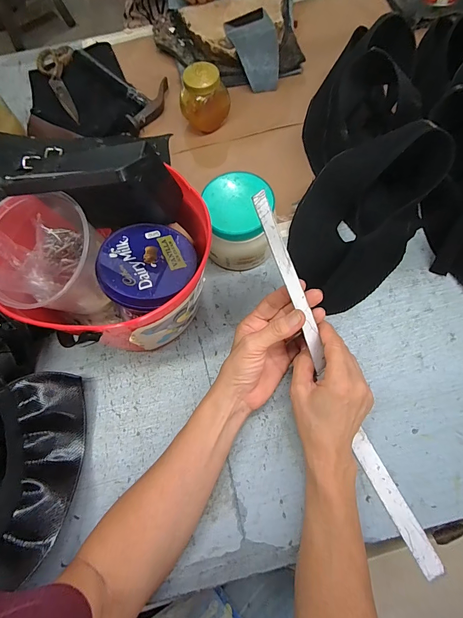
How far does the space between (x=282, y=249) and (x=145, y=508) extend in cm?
28.7

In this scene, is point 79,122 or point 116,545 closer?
point 116,545

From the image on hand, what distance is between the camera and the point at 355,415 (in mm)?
335

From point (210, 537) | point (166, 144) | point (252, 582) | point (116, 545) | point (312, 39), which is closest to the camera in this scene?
point (116, 545)

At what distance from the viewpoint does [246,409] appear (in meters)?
0.36

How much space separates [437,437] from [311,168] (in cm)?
41.4

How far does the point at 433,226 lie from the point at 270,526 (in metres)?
0.44

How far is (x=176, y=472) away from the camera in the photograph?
330 millimetres

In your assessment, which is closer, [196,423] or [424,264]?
[196,423]

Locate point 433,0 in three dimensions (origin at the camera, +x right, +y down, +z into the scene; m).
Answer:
(0.388, -0.592, 0.622)

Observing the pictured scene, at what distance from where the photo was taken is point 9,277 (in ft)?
1.06

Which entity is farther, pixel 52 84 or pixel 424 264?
pixel 52 84

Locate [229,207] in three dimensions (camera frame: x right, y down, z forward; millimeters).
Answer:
(-3, -123, 394)

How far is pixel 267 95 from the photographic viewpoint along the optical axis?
57.6cm

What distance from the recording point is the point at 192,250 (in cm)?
33.2

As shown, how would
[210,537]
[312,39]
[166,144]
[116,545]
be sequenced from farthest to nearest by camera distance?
[312,39], [166,144], [210,537], [116,545]

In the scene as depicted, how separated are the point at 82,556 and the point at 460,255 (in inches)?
21.67

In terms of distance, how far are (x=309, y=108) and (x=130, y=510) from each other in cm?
63.5

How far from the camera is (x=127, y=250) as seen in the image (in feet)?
1.04

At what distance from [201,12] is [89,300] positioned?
0.57 m

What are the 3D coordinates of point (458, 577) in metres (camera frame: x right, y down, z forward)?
(0.342, 0.403, 0.487)

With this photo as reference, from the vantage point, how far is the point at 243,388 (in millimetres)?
344

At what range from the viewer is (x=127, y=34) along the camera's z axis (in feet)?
2.13
